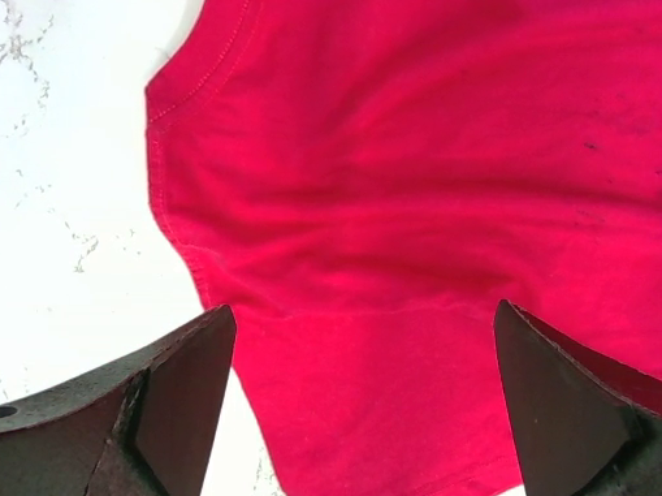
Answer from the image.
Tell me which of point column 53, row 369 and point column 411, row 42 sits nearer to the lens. point column 411, row 42
